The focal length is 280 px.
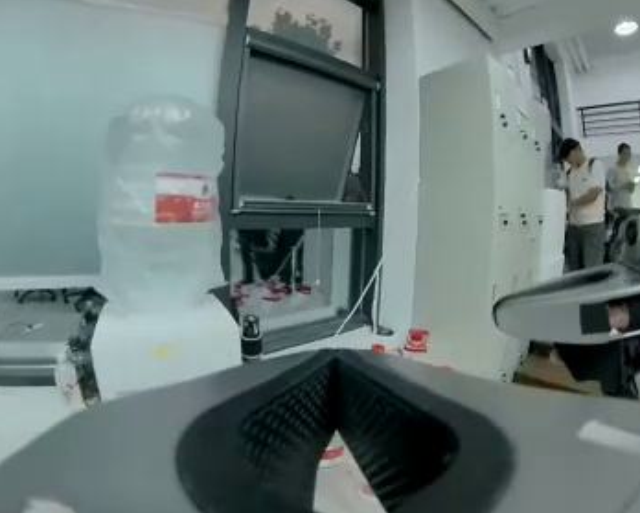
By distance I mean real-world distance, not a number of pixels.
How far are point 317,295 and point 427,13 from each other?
2.07m

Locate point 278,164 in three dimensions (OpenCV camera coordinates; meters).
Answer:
(-0.219, -0.471, 1.369)

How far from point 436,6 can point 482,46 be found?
0.75m

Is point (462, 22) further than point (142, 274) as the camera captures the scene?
Yes

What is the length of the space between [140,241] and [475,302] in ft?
4.39

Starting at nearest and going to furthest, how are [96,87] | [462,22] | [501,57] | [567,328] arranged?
[567,328] < [96,87] < [462,22] < [501,57]

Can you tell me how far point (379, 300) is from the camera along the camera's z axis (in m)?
1.76

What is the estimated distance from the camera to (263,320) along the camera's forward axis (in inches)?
61.22

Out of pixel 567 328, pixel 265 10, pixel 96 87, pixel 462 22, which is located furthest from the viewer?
pixel 462 22

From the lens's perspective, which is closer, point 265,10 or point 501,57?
point 265,10

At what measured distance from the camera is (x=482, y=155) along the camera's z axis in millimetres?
1107

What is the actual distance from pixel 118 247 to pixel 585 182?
3219mm

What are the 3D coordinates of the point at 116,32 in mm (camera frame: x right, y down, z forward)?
(-933, -947, 840)

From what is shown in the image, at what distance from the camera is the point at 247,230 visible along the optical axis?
4.831 ft

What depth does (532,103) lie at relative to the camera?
4.396 feet

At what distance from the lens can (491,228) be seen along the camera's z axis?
1118 mm

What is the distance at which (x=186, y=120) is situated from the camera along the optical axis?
514mm

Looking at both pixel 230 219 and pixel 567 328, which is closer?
pixel 567 328

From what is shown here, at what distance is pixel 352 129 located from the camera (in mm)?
1585

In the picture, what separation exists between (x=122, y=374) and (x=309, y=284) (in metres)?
1.33

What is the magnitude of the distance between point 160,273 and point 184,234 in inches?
3.79

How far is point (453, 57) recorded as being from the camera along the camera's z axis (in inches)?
61.04

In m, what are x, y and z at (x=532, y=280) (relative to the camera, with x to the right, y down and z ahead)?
(1.383, 0.196, 1.536)
